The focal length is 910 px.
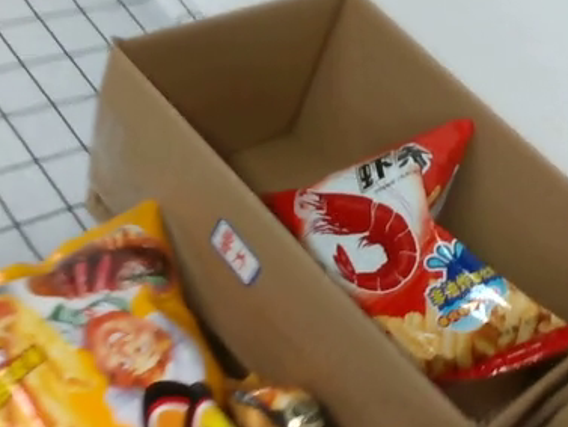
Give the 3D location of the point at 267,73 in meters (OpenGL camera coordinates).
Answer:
(-0.012, 0.102, -0.663)

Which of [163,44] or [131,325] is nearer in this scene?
[131,325]

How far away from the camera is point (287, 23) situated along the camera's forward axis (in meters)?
0.635

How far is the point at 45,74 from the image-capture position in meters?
0.723

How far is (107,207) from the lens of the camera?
619 mm

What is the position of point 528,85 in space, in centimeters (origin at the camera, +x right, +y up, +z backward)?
(15.9, 8.3, -59.3)

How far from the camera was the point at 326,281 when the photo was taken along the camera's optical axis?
0.465 meters

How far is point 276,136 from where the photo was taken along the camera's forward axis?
73.8cm

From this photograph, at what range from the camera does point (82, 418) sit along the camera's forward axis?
44.3 centimetres

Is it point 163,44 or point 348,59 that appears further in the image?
point 348,59

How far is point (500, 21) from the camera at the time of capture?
1.936ft

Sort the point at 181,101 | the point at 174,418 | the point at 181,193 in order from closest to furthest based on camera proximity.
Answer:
the point at 174,418, the point at 181,193, the point at 181,101

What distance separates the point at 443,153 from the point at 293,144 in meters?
0.185

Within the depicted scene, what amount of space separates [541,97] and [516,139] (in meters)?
0.031

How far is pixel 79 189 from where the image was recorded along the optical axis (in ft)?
2.163

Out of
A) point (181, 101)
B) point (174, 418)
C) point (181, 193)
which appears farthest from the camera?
point (181, 101)

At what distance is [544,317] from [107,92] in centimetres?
29.2

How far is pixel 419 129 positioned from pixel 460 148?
0.199 feet

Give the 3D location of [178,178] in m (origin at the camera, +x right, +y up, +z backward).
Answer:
(-0.061, 0.020, -0.529)

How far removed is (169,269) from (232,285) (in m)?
0.037

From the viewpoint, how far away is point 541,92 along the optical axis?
1.928 ft

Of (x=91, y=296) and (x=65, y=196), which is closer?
(x=91, y=296)

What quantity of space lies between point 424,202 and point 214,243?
0.131 meters
